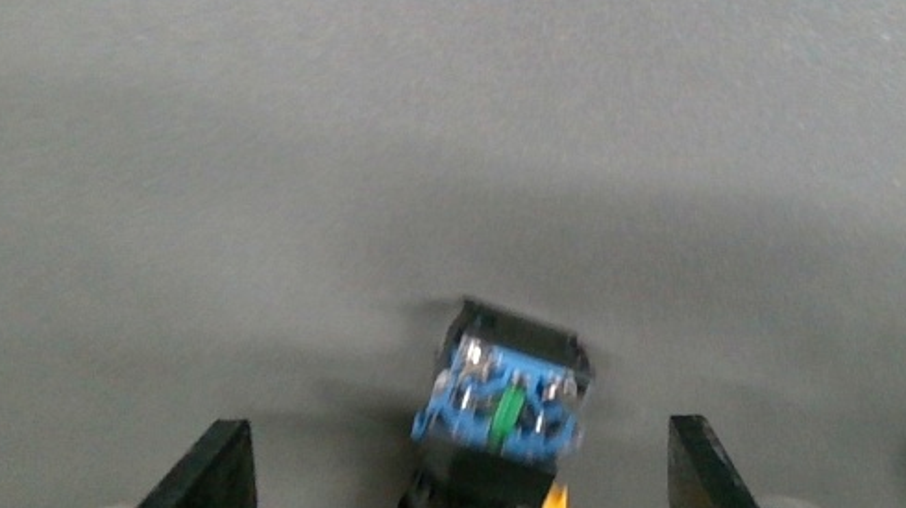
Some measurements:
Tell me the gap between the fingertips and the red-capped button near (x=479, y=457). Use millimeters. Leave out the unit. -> 4
